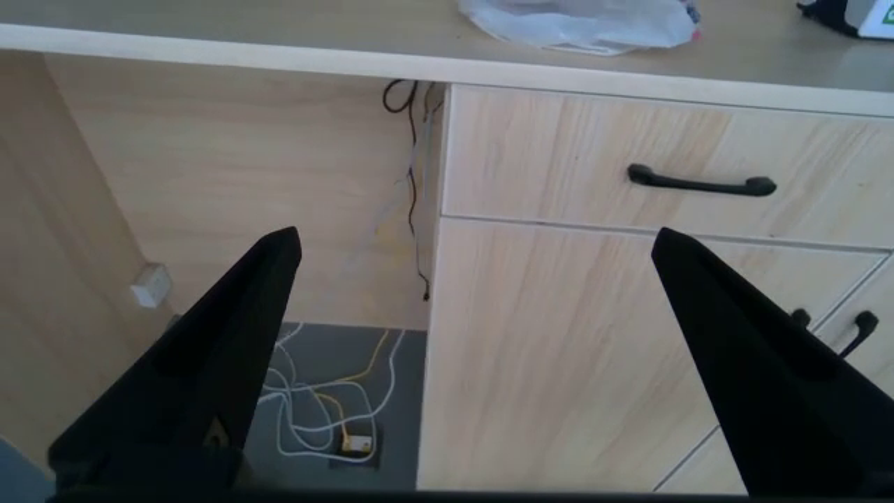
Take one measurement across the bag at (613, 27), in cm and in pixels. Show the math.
Real span ≈ 16.2 cm
Opposite edges: (481, 27), (696, 27)
Apparent span = 696 - 481 = 215 px
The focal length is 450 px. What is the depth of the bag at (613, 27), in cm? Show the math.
Distance = focal length · real span / apparent span = 450 · 16.2 / 215 = 33.9 cm
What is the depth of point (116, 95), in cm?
82.1
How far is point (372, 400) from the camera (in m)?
1.124
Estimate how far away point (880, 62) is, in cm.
39.9
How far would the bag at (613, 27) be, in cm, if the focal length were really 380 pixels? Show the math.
Distance = focal length · real span / apparent span = 380 · 16.2 / 215 = 28.6 cm
